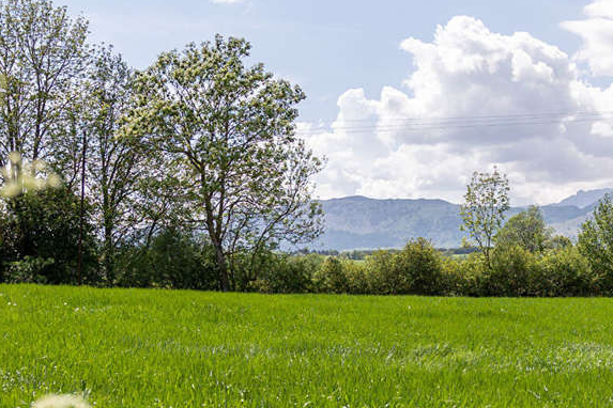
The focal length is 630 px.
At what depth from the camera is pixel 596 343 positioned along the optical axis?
1270 centimetres

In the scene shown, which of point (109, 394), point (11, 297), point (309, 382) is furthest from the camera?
point (11, 297)

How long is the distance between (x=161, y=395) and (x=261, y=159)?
41.8m

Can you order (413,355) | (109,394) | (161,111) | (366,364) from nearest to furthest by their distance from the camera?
(109,394)
(366,364)
(413,355)
(161,111)

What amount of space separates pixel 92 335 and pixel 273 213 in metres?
38.4

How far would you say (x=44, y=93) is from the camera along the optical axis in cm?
4466

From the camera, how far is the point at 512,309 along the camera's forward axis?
2161 cm

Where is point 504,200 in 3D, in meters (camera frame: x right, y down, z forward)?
(18.54, -0.27, 58.44)

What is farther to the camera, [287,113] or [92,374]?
[287,113]

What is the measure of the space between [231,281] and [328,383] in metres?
40.7

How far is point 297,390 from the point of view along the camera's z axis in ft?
20.3

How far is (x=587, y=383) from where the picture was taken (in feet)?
23.9

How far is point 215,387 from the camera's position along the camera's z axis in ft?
20.4

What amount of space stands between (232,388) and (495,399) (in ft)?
8.38

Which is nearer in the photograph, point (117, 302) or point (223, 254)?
point (117, 302)

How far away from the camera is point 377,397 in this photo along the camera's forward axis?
592 cm

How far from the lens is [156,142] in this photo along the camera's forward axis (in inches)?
1800

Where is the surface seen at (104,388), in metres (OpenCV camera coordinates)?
(-1.88, 1.74, 5.91)

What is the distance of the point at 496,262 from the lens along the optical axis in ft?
156

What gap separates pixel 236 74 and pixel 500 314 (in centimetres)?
3237

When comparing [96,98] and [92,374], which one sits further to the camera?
[96,98]

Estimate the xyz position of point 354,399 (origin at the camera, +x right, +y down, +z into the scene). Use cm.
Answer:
(45, 184, 574)

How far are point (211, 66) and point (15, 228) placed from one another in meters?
17.9
